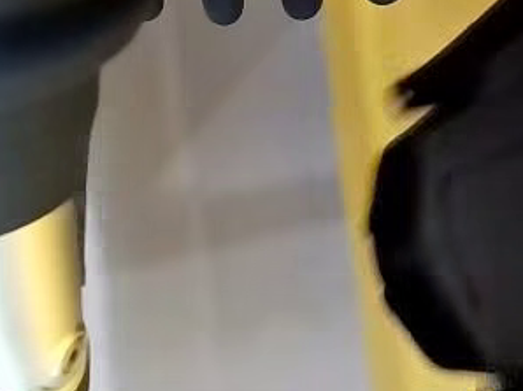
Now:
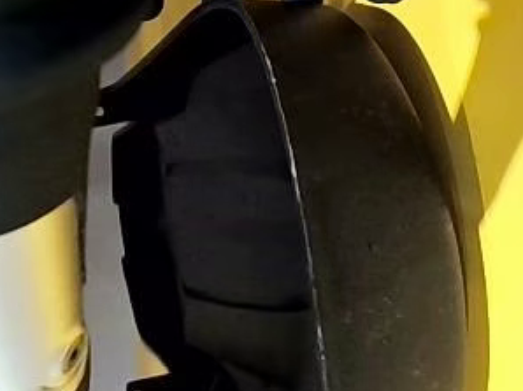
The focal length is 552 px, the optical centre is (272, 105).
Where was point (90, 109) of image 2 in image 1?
on the gripper
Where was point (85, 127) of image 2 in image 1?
on the gripper
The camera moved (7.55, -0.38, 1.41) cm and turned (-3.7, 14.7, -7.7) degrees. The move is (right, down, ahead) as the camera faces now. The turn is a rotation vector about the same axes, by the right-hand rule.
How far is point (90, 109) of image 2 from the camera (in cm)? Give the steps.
Same point in image 1: it moves with the camera, so can't triangulate
Estimated depth ≈ 6.7 cm
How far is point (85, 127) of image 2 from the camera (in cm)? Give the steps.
Same point in image 1: it moves with the camera, so can't triangulate
Estimated depth ≈ 6.8 cm
